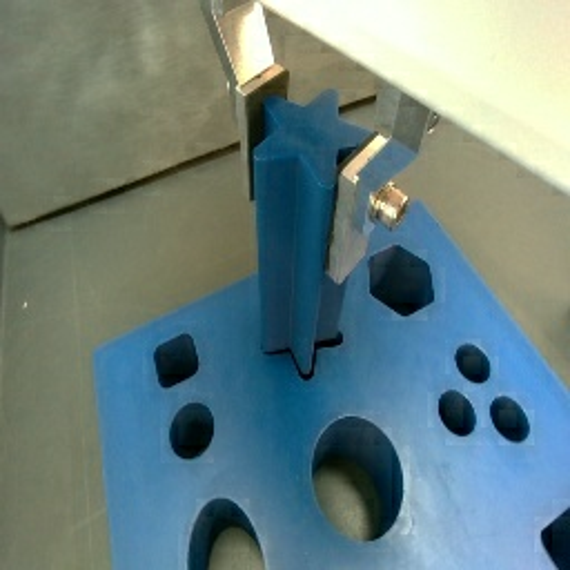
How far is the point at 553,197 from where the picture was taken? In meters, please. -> 0.325 meters
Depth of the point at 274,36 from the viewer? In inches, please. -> 14.2 inches
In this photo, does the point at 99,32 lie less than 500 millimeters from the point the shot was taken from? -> yep
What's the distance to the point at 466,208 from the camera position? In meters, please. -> 0.320 meters
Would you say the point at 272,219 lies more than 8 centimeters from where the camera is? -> yep
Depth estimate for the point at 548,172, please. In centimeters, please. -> 6.3 centimeters
